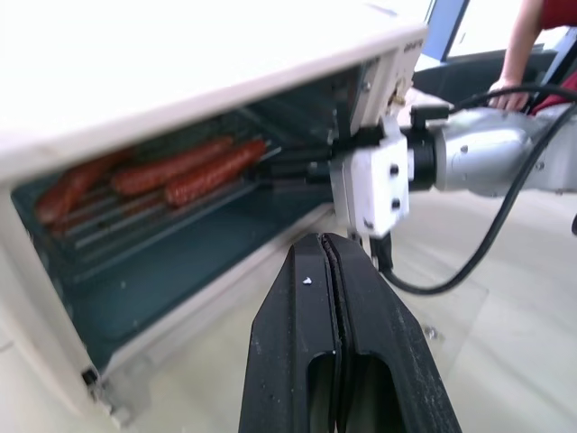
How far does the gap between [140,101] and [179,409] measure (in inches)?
7.14

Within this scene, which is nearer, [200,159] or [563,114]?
[563,114]

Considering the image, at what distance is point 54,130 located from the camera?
0.109m

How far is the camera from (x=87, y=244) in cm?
23.0

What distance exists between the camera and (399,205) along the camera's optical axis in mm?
227

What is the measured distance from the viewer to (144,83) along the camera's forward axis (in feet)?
0.445

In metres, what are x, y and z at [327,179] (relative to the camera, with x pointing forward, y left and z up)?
(0.263, -0.029, 0.029)

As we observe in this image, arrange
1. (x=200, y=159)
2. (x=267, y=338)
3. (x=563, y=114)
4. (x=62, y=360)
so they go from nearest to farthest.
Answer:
(x=267, y=338) → (x=62, y=360) → (x=563, y=114) → (x=200, y=159)

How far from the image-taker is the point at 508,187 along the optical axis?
0.804 ft

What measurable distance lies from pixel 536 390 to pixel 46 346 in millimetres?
314

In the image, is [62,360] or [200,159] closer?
[62,360]

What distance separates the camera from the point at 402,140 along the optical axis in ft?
0.716

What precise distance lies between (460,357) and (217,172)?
23.4 cm

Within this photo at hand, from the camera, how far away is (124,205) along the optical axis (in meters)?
0.253

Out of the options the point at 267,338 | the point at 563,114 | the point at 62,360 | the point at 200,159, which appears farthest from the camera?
the point at 200,159

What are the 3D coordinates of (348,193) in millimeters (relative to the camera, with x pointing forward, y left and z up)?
(232, -39, 17)

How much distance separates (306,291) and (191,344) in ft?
0.666

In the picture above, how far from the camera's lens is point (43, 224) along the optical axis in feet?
0.759

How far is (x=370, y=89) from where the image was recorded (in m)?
0.269

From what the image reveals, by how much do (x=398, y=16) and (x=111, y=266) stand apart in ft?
0.979

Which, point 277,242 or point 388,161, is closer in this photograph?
point 388,161

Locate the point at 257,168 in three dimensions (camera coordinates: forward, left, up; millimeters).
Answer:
(285, 25, 40)

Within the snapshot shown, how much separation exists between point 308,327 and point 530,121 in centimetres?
24.5
